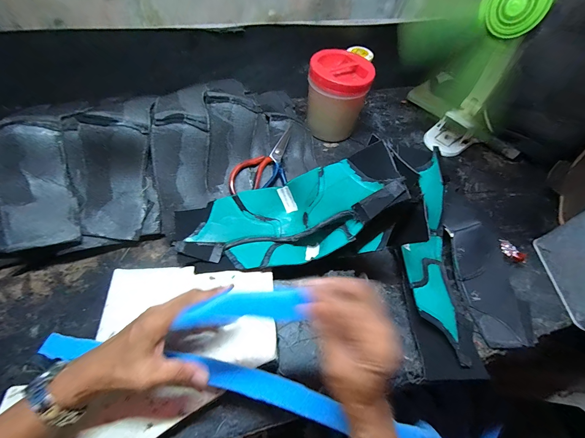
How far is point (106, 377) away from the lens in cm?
25.4

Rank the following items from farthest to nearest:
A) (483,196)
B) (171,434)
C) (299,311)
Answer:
(483,196)
(171,434)
(299,311)

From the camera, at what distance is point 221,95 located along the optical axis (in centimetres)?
44.0

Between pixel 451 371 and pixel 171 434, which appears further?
pixel 451 371

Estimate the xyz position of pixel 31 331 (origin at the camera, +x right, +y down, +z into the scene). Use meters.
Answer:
(-0.339, 0.146, 0.356)

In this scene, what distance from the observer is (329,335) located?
0.228m

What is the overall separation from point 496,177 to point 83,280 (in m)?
0.773

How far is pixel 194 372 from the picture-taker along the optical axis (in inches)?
10.34

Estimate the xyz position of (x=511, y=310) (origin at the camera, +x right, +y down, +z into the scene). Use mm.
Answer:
(330, 138, 413)

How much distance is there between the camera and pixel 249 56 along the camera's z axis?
59.1 centimetres

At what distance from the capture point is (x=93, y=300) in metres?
0.382

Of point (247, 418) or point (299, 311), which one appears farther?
point (247, 418)

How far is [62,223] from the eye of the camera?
38.6cm

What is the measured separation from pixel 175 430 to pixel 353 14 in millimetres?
784

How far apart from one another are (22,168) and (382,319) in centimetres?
50.7

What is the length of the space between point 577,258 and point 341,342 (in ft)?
1.425

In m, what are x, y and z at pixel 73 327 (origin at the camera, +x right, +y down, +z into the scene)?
(-0.289, 0.143, 0.362)

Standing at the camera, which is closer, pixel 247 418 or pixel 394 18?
pixel 247 418

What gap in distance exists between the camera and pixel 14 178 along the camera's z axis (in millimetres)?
390

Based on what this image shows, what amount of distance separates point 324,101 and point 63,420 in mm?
581

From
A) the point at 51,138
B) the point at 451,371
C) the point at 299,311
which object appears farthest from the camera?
the point at 51,138

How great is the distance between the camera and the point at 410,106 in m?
0.688

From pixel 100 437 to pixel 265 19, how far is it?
27.93 inches
